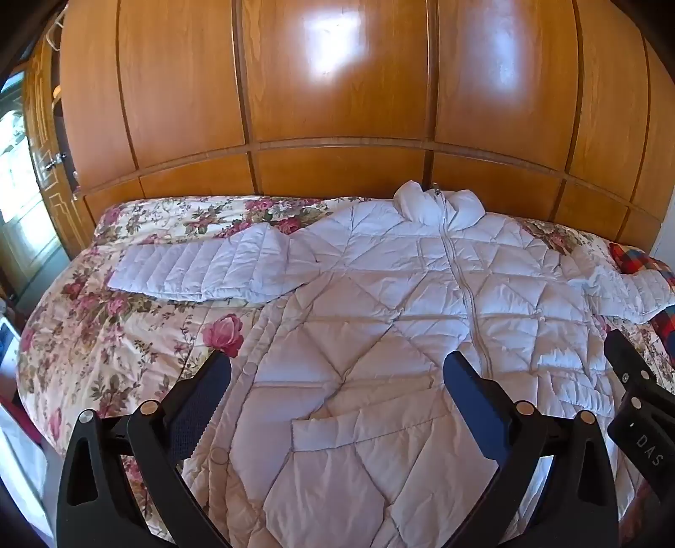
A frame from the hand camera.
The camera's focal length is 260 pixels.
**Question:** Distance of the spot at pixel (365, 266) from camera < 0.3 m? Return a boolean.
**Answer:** False

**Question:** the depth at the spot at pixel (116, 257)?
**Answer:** 446 mm

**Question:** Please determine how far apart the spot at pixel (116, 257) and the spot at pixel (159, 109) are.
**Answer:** 381 mm

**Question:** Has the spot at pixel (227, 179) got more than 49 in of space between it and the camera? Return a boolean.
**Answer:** False

